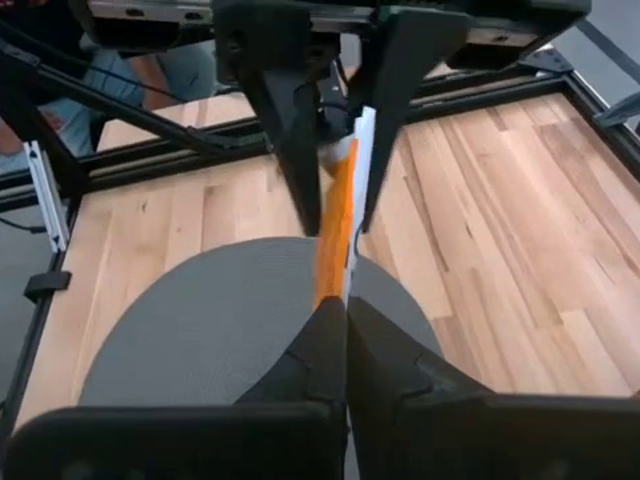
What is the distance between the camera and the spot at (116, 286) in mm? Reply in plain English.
The camera sees the spot at (116, 286) at a depth of 529 millimetres.

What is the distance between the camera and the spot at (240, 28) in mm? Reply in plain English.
The camera sees the spot at (240, 28) at a depth of 137 millimetres.

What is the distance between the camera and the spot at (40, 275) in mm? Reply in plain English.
The camera sees the spot at (40, 275) at a depth of 547 millimetres.

